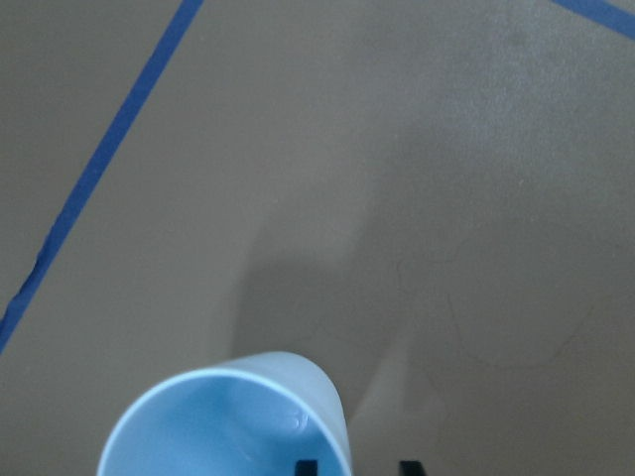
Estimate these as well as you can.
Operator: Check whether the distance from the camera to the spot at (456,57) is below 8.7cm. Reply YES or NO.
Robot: NO
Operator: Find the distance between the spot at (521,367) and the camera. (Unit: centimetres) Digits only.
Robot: 20.4
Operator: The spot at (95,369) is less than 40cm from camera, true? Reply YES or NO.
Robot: YES
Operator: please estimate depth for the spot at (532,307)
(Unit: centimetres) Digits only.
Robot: 20.5
